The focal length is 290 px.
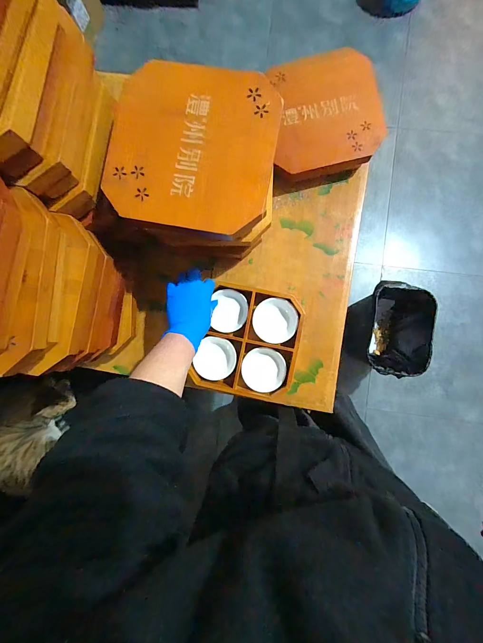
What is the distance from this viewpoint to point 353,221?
24.07 inches

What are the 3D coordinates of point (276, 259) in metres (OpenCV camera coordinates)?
(0.075, -0.132, 0.623)

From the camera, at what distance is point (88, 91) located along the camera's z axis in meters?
0.379

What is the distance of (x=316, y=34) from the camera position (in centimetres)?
142.1

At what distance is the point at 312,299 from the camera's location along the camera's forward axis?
0.609 meters

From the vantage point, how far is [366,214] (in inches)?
53.39

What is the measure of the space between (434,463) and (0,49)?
1663 mm

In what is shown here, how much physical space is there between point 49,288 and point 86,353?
0.130 m

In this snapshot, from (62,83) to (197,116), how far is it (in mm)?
160

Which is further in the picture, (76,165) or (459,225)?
(459,225)

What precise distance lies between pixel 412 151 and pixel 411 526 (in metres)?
1.627

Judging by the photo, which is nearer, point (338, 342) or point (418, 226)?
point (338, 342)

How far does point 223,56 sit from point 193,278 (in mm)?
1542

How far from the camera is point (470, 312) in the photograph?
48.96 inches

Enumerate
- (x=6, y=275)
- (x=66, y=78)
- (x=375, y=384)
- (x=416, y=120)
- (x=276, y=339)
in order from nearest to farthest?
(x=6, y=275), (x=66, y=78), (x=276, y=339), (x=375, y=384), (x=416, y=120)

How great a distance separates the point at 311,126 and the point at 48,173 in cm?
47.3

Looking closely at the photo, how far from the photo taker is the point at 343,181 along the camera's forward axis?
61.7cm

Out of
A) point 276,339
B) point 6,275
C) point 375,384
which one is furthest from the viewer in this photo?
point 375,384

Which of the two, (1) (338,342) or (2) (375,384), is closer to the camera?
(1) (338,342)

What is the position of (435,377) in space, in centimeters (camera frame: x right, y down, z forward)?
(82.3, 23.7, 124.1)

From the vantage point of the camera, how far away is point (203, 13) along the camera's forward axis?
4.393ft

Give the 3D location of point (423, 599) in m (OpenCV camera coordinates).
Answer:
(0.111, 0.169, 0.178)

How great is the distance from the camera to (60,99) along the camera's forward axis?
0.344m
